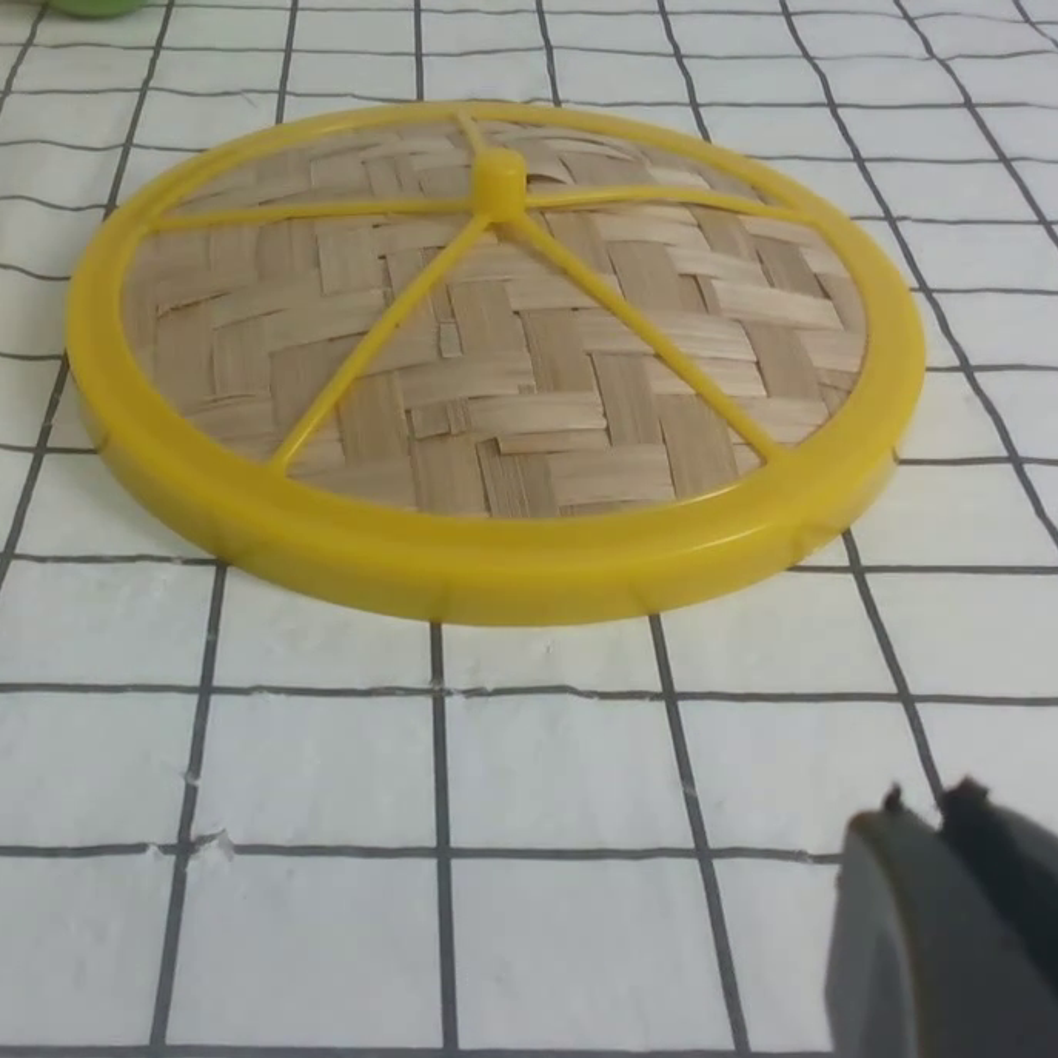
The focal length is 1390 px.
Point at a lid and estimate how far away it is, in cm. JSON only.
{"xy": [496, 361], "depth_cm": 33.6}
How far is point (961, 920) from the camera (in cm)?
9.5
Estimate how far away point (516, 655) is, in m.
0.31
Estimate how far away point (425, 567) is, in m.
0.30
